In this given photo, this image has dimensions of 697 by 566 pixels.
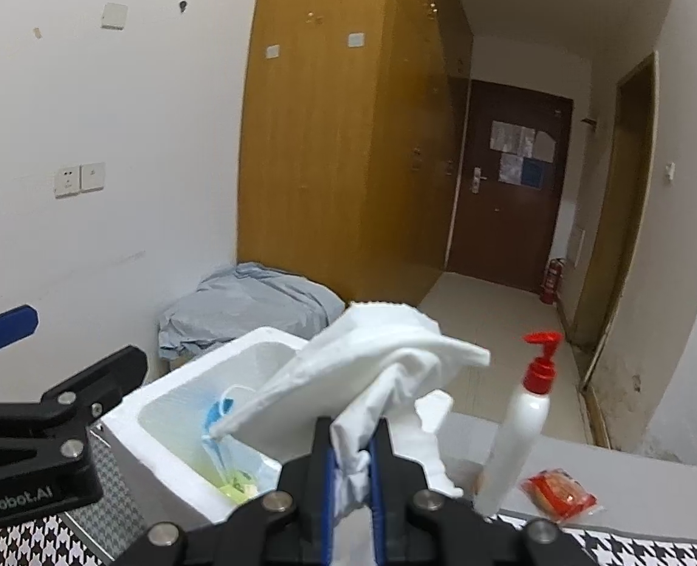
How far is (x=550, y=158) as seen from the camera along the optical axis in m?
3.13

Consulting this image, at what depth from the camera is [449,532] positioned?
0.187 feet

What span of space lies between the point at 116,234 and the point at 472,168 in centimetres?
331.0

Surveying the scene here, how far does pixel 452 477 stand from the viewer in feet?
1.20

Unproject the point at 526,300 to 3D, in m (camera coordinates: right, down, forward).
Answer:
(1.693, 0.132, 3.266)

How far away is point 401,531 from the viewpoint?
6.2 cm

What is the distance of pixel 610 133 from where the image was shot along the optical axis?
2108 mm

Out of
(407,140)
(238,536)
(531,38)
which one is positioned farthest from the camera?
(531,38)

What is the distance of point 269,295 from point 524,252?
2967 mm

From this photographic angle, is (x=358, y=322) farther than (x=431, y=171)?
No

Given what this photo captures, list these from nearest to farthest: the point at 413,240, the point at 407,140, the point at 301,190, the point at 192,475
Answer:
the point at 192,475, the point at 301,190, the point at 407,140, the point at 413,240

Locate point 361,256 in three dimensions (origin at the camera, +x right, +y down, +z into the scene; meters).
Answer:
(0.050, -0.104, 1.461)

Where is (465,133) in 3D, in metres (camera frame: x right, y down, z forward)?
(1.159, -1.530, 3.419)

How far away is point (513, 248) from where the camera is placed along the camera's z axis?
3530mm

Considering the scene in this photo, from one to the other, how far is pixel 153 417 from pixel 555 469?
0.44 metres

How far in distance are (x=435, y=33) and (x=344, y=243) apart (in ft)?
4.84

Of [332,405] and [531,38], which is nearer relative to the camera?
[332,405]

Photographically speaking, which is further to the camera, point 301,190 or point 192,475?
point 301,190

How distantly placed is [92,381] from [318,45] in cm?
149.6

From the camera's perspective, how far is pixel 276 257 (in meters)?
1.58

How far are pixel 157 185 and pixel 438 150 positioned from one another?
6.209 ft

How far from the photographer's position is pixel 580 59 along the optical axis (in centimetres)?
269.0

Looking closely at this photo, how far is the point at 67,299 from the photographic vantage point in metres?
0.89
